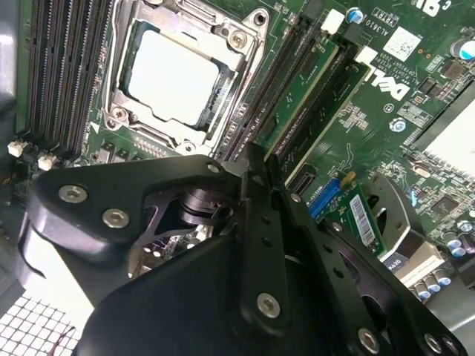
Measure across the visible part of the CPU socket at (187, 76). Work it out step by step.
Actual span ≈ 7.8 cm
Opposite edges: (110, 66), (248, 84)
Apparent span = sqrt((248 - 110)^2 + (84 - 66)^2) = 139 px
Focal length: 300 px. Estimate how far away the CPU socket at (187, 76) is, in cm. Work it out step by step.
Distance = focal length * actual span / apparent span = 300 * 7.8 / 139 = 16.8 cm
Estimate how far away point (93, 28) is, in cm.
15.6
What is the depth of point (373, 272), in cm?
10.2
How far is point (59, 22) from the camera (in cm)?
15.6
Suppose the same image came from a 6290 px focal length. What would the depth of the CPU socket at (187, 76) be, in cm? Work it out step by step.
Distance = focal length * actual span / apparent span = 6290 * 7.8 / 139 = 353.0 cm
